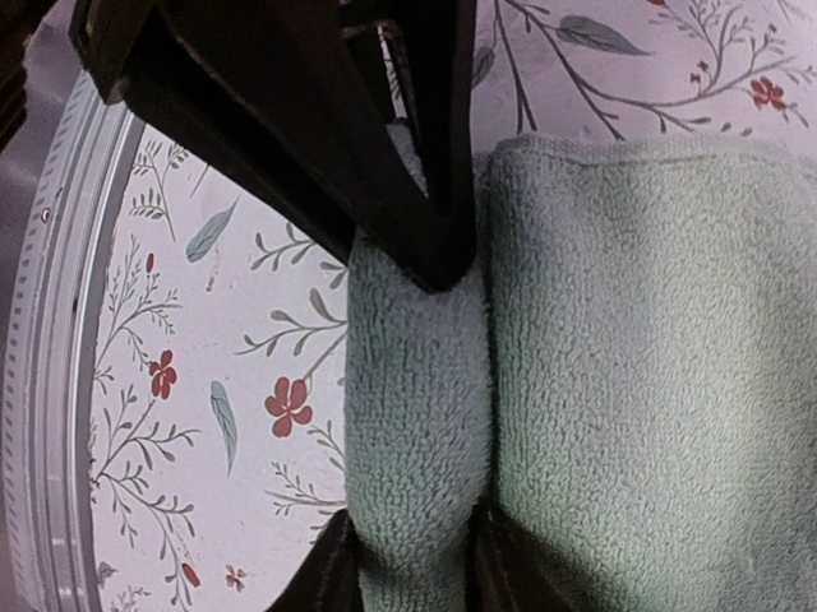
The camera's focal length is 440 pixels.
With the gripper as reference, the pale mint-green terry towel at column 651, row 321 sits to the right.
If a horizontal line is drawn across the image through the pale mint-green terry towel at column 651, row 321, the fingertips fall below it.
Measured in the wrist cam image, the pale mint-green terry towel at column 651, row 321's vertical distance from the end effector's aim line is 4.8 cm up.
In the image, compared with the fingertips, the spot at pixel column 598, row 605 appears lower.
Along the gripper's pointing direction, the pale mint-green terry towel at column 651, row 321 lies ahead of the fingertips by 1.0 cm.
